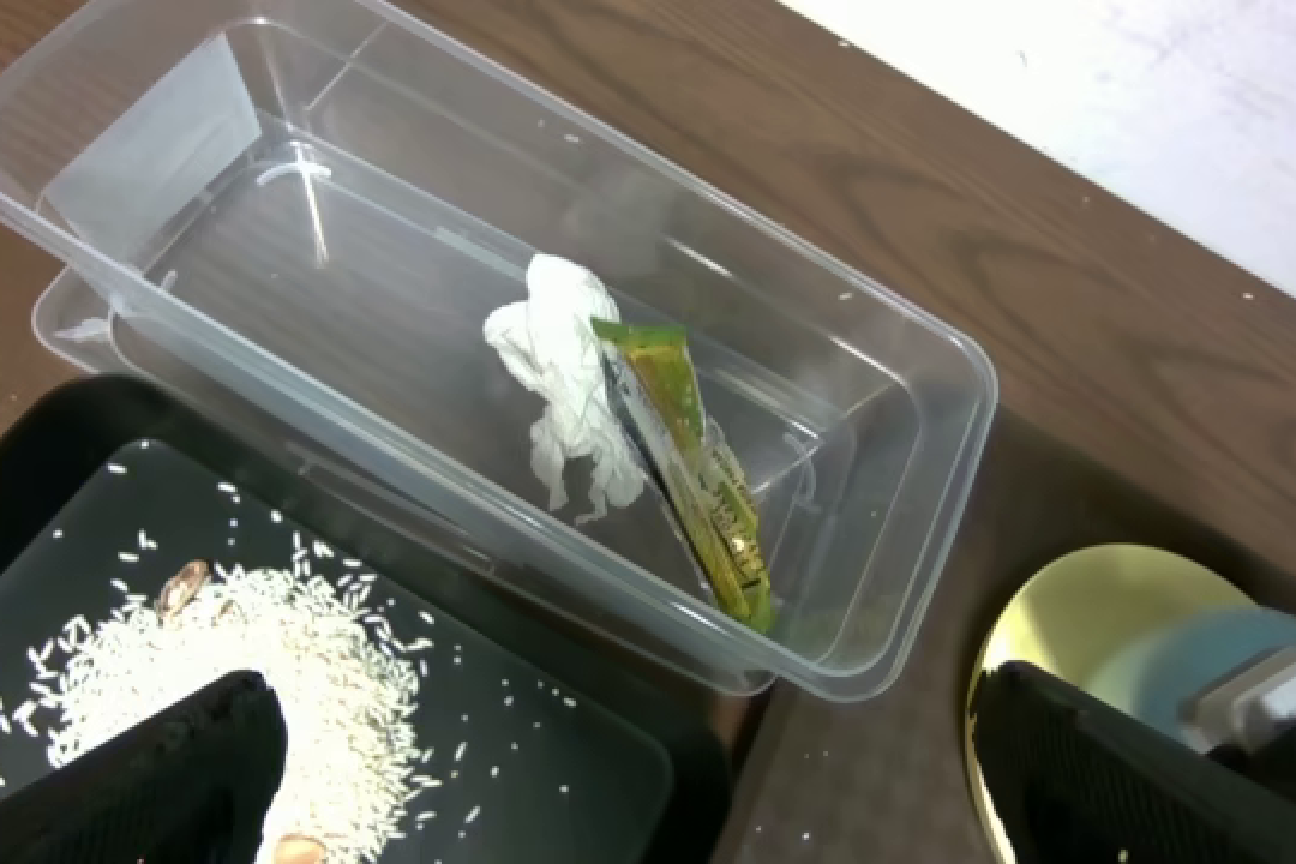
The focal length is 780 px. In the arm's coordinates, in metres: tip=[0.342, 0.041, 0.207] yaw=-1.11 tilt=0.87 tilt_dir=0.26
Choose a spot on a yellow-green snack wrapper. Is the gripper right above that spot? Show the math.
Yellow-green snack wrapper: pixel (687, 469)
Going straight down, the gripper lands at: (484, 737)
Gap right in the image ≈ 0.065 m
Gap up in the image ≈ 0.096 m
Image right, in the arm's axes = (cos(yaw), sin(yaw)) = (cos(-1.11), sin(-1.11)) = (0.445, -0.896)
Image up, in the arm's axes = (-sin(yaw), cos(yaw)) = (0.896, 0.445)
Move = gap right · image right + gap up · image up = 0.065 · (0.445, -0.896) + 0.096 · (0.896, 0.445) = (0.115, -0.016) m
Target = tip + move = (0.342, 0.041) + (0.115, -0.016) = (0.457, 0.025) m
Distance to move = √(0.115² + (-0.016)²) = 0.116 m
Lined up (within 0.02 m)? 0.116 ≥ 0.02, so no
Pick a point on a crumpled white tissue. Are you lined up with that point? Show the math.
Crumpled white tissue: pixel (558, 382)
Going straight down, the gripper lands at: (484, 737)
Gap right in the image ≈ 0.016 m
Gap up in the image ≈ 0.129 m
Image right, in the arm's axes = (cos(yaw), sin(yaw)) = (cos(-1.11), sin(-1.11)) = (0.445, -0.896)
Image up, in the arm's axes = (-sin(yaw), cos(yaw)) = (0.896, 0.445)
Move = gap right · image right + gap up · image up = 0.016 · (0.445, -0.896) + 0.129 · (0.896, 0.445) = (0.123, 0.043) m
Target = tip + move = (0.342, 0.041) + (0.123, 0.043) = (0.465, 0.084) m
Distance to move = √(0.123² + 0.043²) = 0.130 m
Lined up (within 0.02 m)? 0.130 ≥ 0.02, so no
